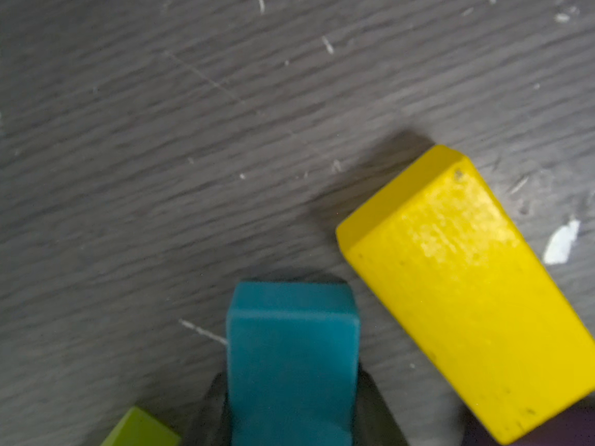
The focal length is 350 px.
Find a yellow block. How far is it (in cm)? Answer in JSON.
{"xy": [432, 243], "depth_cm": 6.8}
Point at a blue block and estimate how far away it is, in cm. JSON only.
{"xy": [291, 323], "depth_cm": 7.3}
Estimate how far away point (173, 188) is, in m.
0.082
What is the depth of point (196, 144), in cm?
8.0
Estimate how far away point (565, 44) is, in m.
0.073
